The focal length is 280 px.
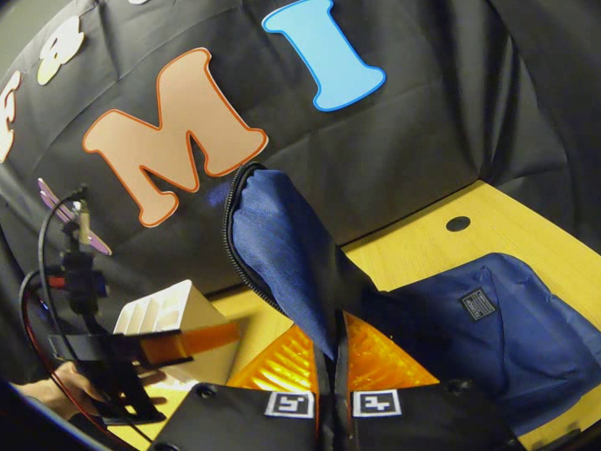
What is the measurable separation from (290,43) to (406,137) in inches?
12.72

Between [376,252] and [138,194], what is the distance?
1.843ft

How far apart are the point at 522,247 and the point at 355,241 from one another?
38.4 cm

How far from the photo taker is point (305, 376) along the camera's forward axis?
8.6 centimetres

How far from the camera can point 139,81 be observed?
429 mm

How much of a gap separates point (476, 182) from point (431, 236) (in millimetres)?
231

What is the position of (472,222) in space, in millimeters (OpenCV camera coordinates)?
(353, 0, 476)

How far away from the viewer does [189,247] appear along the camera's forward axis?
0.631 meters

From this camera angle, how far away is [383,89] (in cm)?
44.3

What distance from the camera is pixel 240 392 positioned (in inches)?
2.78

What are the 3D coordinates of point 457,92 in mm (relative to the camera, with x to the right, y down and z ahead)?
(330, -320, 436)

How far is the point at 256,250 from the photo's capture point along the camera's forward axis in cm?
11.8

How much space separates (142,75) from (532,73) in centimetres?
89.4

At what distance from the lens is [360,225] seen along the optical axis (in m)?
0.600

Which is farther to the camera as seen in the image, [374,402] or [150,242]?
[150,242]

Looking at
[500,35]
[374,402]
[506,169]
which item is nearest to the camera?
[374,402]

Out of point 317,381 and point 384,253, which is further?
point 384,253

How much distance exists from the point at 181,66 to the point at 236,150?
247 millimetres

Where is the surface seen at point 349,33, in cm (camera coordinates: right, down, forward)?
(8.4, -42.8, 39.8)

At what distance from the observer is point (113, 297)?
72.3 cm

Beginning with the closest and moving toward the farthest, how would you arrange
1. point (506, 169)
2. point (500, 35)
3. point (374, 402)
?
point (374, 402)
point (500, 35)
point (506, 169)

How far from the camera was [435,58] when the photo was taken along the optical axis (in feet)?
1.325

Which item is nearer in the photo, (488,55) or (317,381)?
(317,381)
